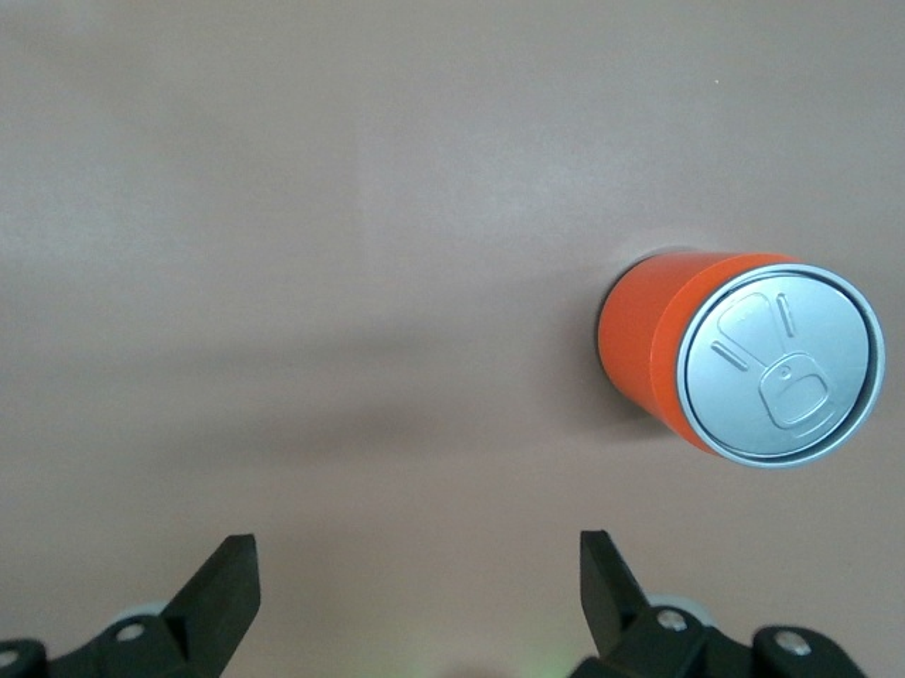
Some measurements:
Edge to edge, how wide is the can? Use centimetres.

16.2 cm.

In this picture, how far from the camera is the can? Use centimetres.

42.4 cm.

